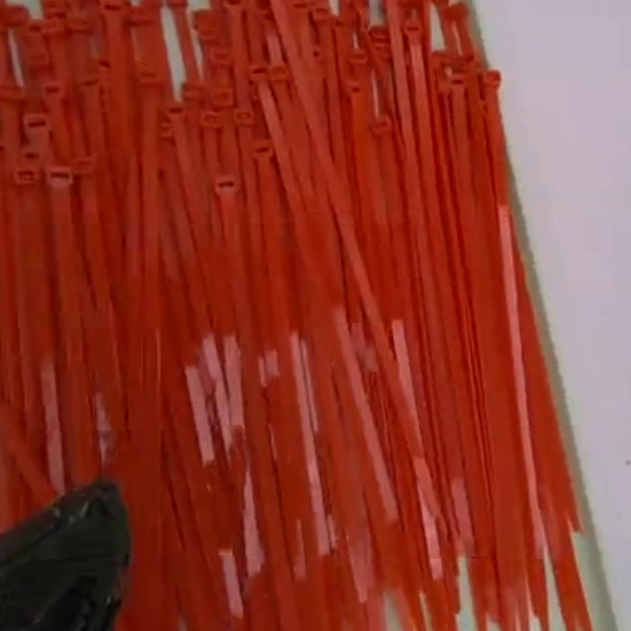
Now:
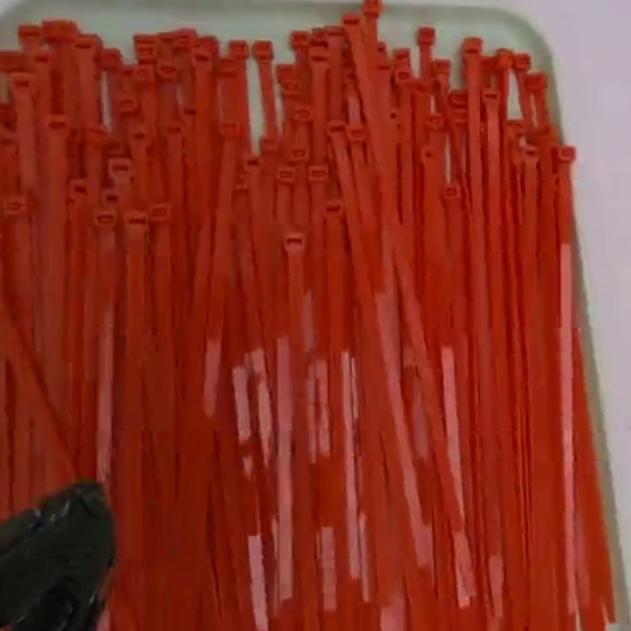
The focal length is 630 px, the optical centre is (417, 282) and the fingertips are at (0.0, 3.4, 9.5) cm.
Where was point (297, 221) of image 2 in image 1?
[227, 165]
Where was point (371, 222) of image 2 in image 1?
[303, 160]
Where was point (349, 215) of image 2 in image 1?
[279, 155]
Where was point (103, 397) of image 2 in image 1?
[44, 361]
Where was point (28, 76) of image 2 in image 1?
out of view
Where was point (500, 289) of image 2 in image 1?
[438, 218]
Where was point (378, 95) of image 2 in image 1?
[298, 34]
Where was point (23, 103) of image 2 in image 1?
out of view
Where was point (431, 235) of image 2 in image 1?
[364, 168]
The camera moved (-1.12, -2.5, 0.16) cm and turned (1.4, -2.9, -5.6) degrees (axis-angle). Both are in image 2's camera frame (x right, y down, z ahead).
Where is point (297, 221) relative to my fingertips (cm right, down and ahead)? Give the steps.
Match in image 1: (227, 165)
Lens distortion: small
Without the rotation = (227, 165) rotated by (-1.4, 2.9, 5.6) degrees = (273, 166)
Shift in y = 166 − 221 = -55 px
Pixels from centre = 166 − 282 = -116 px
Depth = (focal length × move down − pixels from centre × move ahead) / shift = (630 × (-2.5) − (-116) × 0.16) / (-55) = (-1575 − (-18.56)) / (-55) = -1556.44 / (-55) = 28.3 cm
Right of the camera = (x − centre x) × depth / focal length = (297 − 417) × 28.3 / 630 = -5.4 cm
Down from the camera = (y − centre y) × depth / focal length = (221 − 282) × 28.3 / 630 = -2.7 cm
Offset = (right, down, depth) − fingertips = (-5.4, -2.7, 28.3) − (0.0, 3.4, 9.5) = (-5.4, -6.1, 18.8) cm
Between the fingers? no
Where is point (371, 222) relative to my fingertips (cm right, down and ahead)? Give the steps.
Match in image 1: (303, 160)
Lens distortion: small
Without the rotation = (303, 160) rotated by (-1.4, 2.9, 5.6) degrees = (348, 168)
Shift in y = 168 − 222 = -54 px
Pixels from centre = 168 − 282 = -114 px
Depth = (focal length × move down − pixels from centre × move ahead) / shift = (630 × (-2.5) − (-114) × 0.16) / (-54) = (-1575 − (-18.24)) / (-54) = -1556.76 / (-54) = 28.8 cm
Right of the camera = (x − centre x) × depth / focal length = (371 − 417) × 28.8 / 630 = -2.1 cm
Down from the camera = (y − centre y) × depth / focal length = (222 − 282) × 28.8 / 630 = -2.7 cm
Offset = (right, down, depth) − fingertips = (-2.1, -2.7, 28.8) − (0.0, 3.4, 9.5) = (-2.1, -6.1, 19.3) cm
Between the fingers? no
